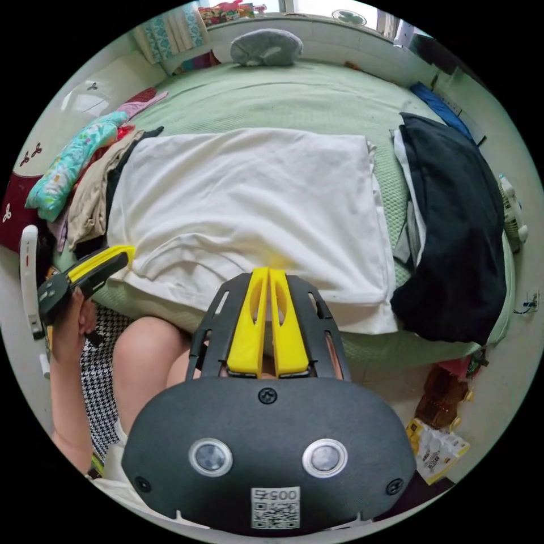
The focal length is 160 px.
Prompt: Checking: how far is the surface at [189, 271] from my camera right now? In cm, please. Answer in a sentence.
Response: In camera coordinates, the surface at [189, 271] has a depth of 21.6 cm.

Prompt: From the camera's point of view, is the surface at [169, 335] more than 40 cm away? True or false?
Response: false

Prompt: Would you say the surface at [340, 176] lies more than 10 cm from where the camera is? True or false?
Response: true

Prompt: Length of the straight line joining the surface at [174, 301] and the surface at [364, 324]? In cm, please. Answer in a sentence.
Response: The vector from the surface at [174, 301] to the surface at [364, 324] has a length of 27.5 cm.

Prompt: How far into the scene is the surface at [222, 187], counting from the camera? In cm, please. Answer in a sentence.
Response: In this image, the depth of the surface at [222, 187] is roughly 23.6 cm.

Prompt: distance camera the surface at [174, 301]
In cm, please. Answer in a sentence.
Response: The distance between the camera and the surface at [174, 301] comes out to 21.3 cm.

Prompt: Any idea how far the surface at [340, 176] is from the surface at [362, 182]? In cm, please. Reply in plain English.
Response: Straight-line distance, the surface at [340, 176] to the surface at [362, 182]: 3.4 cm.

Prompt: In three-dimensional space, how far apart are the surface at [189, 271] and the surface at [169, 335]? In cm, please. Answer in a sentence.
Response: The distance separating the surface at [189, 271] and the surface at [169, 335] is roughly 12.4 cm.

